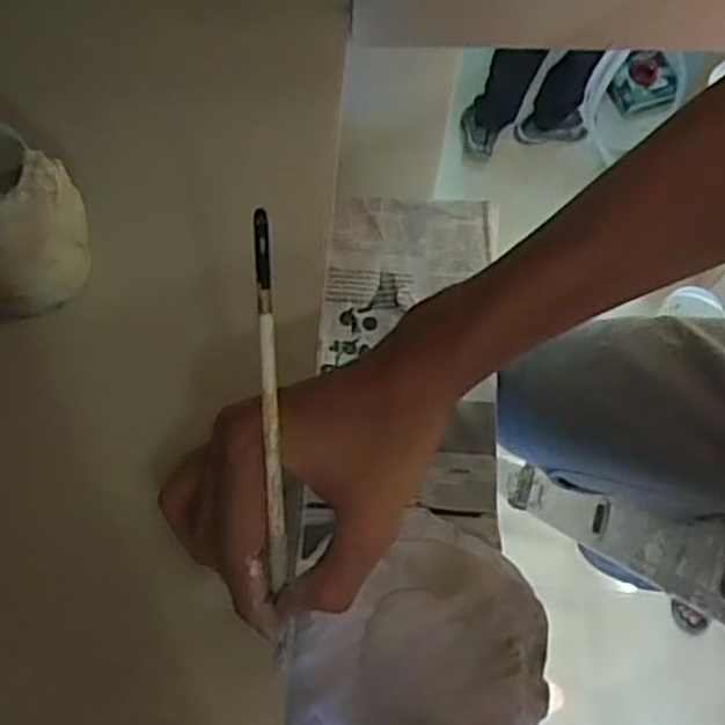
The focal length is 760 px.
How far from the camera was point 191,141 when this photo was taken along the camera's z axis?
43.2 centimetres

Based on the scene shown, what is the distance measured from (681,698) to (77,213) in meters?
2.144

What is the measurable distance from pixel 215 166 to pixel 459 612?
0.968 feet

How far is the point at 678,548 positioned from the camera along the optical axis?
19.33 inches

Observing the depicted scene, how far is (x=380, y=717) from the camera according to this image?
1.424 feet

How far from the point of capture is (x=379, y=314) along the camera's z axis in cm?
55.3

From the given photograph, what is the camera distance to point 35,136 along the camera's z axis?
45.0 centimetres

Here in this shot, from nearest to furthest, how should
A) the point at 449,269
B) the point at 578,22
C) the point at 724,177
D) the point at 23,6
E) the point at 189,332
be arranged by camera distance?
the point at 724,177 → the point at 189,332 → the point at 23,6 → the point at 578,22 → the point at 449,269

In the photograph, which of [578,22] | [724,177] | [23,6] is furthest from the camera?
[578,22]

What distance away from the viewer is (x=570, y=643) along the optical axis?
6.815 feet

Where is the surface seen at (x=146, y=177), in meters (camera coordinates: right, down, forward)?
(-0.121, -0.103, 0.426)

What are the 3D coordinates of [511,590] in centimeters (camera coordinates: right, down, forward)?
(9.1, 13.9, 46.4)

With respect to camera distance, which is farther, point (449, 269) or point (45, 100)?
point (449, 269)

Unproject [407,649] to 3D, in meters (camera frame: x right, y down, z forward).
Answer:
(0.026, 0.169, 0.448)

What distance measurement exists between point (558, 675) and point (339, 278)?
180.4 centimetres

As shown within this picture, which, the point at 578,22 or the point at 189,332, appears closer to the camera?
the point at 189,332

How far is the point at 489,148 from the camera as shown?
279.0cm

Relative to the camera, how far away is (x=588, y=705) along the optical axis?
6.614 ft

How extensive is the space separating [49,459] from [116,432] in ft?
0.113

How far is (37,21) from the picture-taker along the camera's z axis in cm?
45.2

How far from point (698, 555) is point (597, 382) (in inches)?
4.74

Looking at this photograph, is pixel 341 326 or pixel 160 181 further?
pixel 341 326

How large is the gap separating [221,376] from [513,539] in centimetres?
193.9
